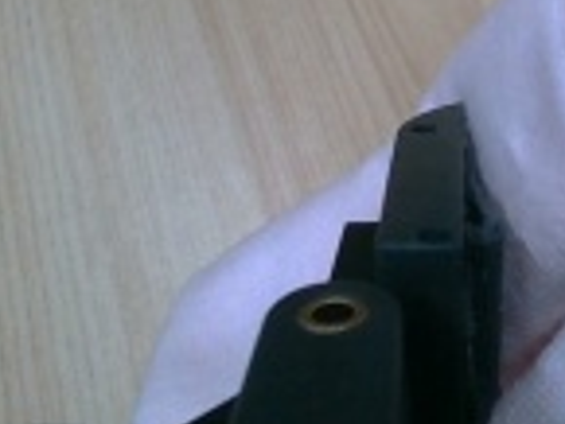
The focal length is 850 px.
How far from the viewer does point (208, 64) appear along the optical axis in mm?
163

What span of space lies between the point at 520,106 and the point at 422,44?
0.062m

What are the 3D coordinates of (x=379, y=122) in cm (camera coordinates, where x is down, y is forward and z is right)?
(-1.5, 14.5, 1.7)

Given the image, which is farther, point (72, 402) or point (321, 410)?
point (72, 402)

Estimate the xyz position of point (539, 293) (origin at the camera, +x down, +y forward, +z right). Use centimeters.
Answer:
(0.9, 8.5, 2.6)

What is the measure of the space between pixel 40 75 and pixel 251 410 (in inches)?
5.06

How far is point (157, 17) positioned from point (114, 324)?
6.1 centimetres

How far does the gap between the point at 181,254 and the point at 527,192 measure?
3.00 inches

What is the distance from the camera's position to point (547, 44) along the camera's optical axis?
0.086 meters

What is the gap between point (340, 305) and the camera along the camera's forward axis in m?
0.072

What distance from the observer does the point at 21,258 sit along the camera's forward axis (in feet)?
0.526

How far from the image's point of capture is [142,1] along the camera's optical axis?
6.89 inches

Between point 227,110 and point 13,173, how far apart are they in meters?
0.041

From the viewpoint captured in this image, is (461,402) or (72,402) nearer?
(461,402)

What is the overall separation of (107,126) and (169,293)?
3.7 centimetres

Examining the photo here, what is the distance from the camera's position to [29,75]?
0.177 meters

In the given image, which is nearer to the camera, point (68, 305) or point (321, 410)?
point (321, 410)

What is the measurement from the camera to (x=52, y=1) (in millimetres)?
183

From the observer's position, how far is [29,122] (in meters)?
0.172

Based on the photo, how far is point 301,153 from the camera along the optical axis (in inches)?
5.84

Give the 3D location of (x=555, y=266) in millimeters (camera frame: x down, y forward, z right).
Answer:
(6, 84, 28)
